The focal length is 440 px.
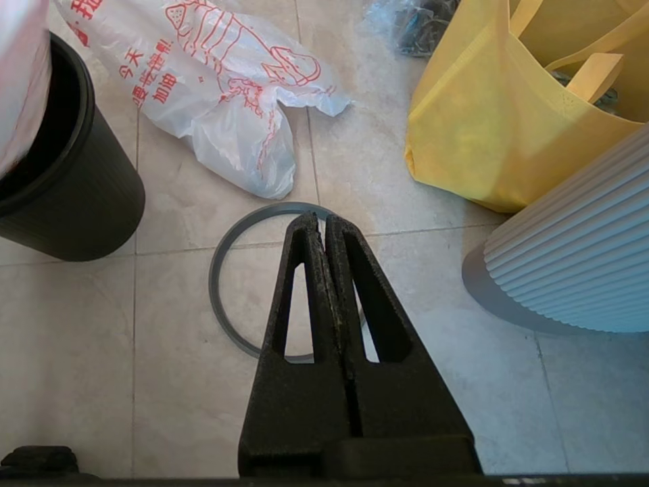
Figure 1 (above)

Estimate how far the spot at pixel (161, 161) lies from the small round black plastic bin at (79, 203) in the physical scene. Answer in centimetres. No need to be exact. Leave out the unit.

24

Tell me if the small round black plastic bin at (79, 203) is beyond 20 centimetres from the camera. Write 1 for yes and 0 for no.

1

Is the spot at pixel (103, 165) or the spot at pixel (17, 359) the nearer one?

spot at pixel (103, 165)

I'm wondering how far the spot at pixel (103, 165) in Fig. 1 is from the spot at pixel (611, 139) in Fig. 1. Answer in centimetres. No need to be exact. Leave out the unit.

56

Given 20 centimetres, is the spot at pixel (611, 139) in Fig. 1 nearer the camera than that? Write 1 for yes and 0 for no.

0

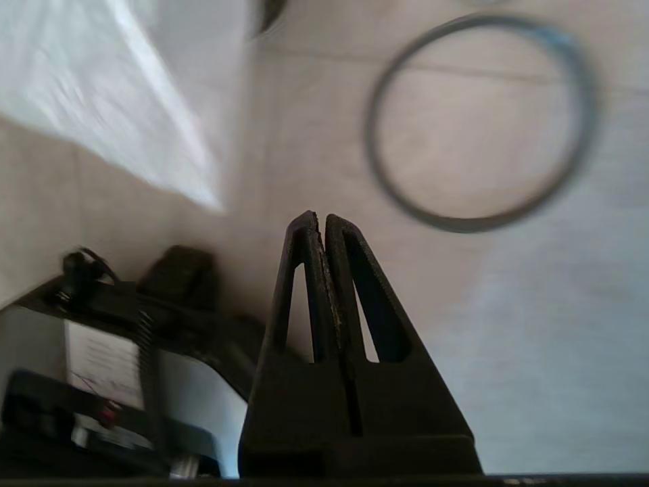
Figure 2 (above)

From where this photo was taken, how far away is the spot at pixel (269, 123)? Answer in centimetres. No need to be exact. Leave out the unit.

57

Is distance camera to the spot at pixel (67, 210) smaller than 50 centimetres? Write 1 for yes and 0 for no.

0

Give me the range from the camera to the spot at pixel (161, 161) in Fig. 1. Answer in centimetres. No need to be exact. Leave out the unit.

73

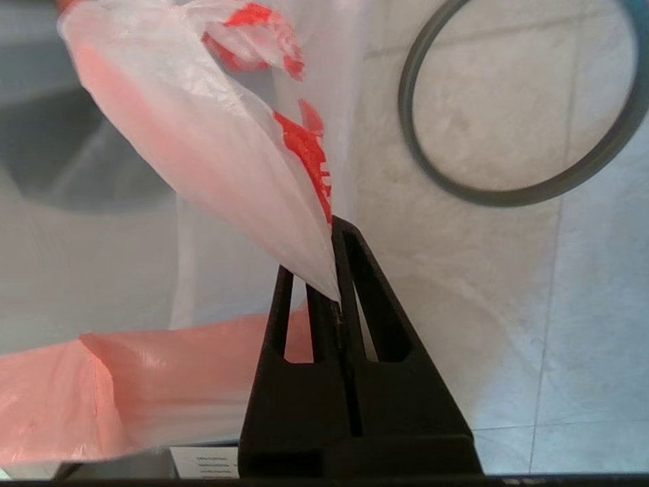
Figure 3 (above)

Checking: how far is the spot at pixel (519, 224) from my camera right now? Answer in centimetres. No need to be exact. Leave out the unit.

56

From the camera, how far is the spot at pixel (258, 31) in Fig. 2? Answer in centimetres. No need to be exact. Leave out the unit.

53

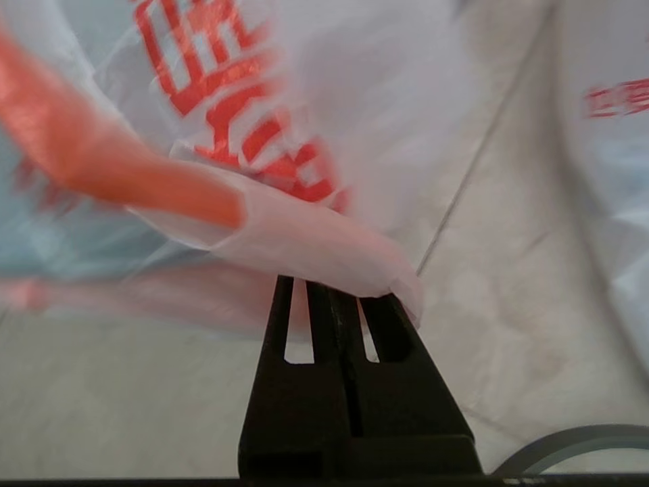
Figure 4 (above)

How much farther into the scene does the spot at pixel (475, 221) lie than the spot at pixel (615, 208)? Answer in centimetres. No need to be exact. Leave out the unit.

6

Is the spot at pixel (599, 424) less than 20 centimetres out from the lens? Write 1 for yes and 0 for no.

0

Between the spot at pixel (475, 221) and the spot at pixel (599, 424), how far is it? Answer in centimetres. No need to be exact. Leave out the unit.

18

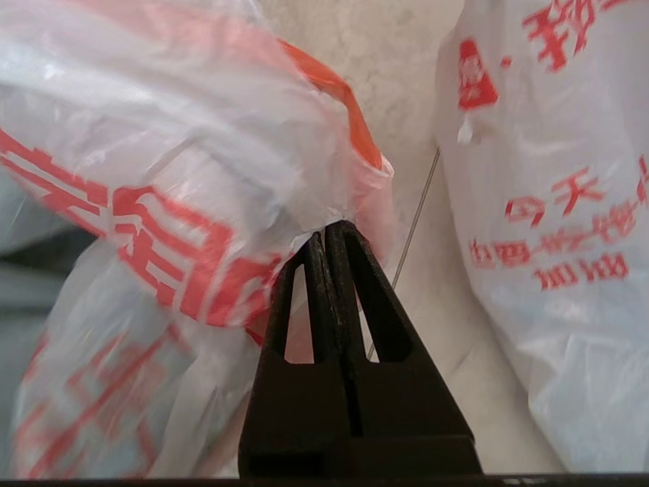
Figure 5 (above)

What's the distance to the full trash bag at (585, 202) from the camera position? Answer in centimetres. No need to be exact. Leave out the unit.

24

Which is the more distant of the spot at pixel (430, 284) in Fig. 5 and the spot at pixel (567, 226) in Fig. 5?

spot at pixel (430, 284) in Fig. 5

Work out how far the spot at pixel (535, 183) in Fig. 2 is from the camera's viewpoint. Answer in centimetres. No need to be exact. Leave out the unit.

56

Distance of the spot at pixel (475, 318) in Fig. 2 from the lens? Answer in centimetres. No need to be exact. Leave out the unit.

63

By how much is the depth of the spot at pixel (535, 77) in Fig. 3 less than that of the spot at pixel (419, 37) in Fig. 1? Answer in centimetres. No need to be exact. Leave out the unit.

30

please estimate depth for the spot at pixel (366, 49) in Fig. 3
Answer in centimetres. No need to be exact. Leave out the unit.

46

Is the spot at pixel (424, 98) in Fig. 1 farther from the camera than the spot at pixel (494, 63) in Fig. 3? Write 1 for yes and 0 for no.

1

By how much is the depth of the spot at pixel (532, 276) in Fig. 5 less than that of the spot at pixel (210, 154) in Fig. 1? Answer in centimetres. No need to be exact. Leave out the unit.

40

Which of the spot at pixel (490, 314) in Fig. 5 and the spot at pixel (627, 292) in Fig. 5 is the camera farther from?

spot at pixel (490, 314) in Fig. 5

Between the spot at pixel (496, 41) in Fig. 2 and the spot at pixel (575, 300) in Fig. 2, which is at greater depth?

spot at pixel (575, 300) in Fig. 2

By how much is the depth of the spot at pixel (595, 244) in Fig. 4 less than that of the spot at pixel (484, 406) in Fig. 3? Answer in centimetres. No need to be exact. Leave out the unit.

32

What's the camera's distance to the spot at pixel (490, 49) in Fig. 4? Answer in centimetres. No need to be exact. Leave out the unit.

37

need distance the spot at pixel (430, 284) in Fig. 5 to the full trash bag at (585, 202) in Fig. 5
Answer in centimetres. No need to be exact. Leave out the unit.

16

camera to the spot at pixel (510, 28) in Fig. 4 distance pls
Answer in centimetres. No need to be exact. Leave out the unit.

37

